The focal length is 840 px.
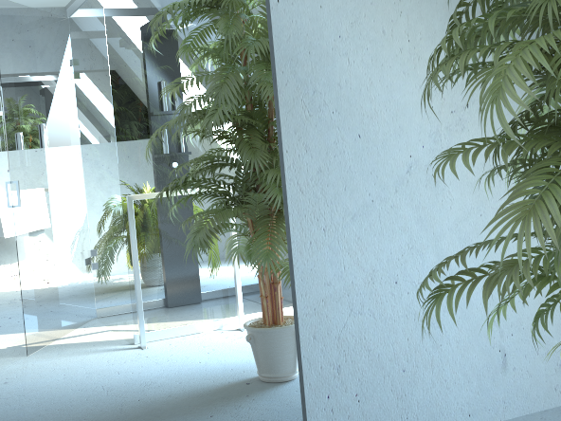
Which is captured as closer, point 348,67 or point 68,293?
point 68,293

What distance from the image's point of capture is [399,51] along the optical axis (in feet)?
9.50

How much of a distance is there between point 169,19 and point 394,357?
1367 millimetres

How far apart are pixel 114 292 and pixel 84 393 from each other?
1.00 ft

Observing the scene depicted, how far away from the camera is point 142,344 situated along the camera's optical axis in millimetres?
2571

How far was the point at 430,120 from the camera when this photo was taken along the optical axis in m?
2.96

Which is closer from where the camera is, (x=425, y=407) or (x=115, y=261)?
(x=115, y=261)

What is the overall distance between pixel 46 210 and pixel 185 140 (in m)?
0.47

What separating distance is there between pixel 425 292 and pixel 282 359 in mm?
576

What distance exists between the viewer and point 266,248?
8.96 feet

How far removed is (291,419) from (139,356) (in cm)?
57

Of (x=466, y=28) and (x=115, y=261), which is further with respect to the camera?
(x=115, y=261)

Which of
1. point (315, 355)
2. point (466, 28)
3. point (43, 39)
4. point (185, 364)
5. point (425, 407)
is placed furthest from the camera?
point (425, 407)

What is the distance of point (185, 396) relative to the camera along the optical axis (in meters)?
2.63

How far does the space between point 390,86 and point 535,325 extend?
112 centimetres

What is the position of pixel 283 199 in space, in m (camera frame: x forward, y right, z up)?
(2.75, 0.01, 0.04)

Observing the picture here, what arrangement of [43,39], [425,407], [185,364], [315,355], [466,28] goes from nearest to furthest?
[466,28], [43,39], [185,364], [315,355], [425,407]

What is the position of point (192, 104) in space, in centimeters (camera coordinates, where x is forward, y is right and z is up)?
(261, -27, 33)

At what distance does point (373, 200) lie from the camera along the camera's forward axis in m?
2.87

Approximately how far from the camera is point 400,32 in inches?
114

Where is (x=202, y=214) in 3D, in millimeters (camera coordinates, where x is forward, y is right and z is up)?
(2635, -246, -13)

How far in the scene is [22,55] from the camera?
2.39 meters

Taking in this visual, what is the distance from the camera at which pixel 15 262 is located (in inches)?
94.6
